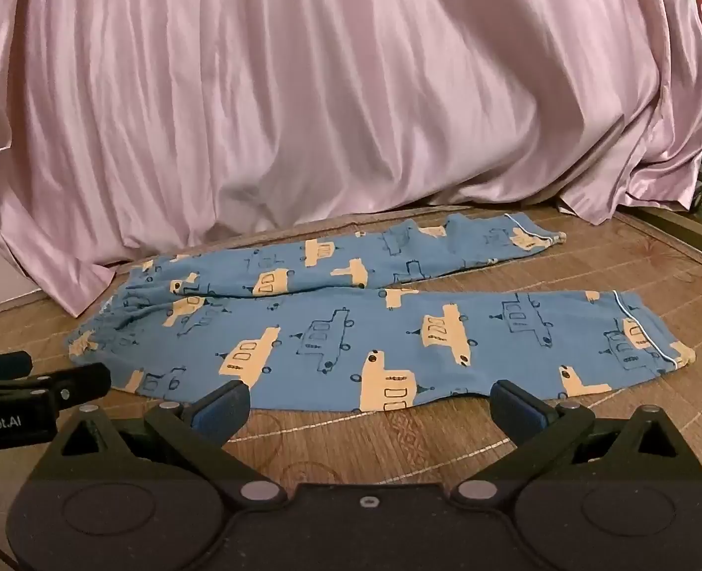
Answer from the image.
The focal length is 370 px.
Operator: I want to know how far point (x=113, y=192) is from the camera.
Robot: 515 millimetres
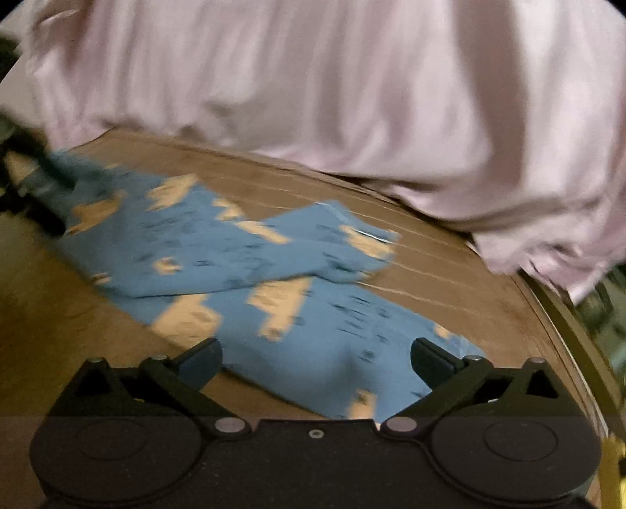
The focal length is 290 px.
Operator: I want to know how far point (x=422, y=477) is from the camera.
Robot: 41 millimetres
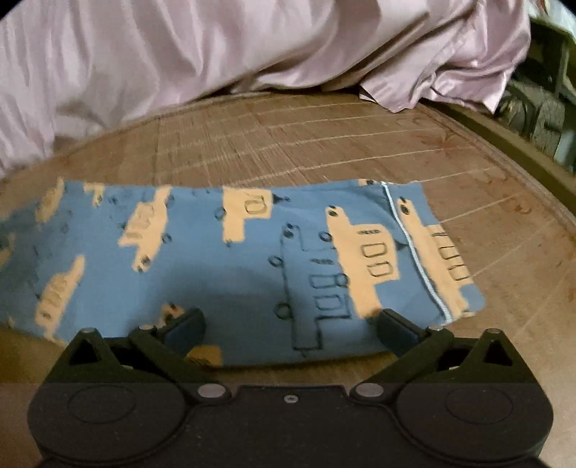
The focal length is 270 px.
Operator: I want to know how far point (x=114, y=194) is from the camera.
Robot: 226 millimetres
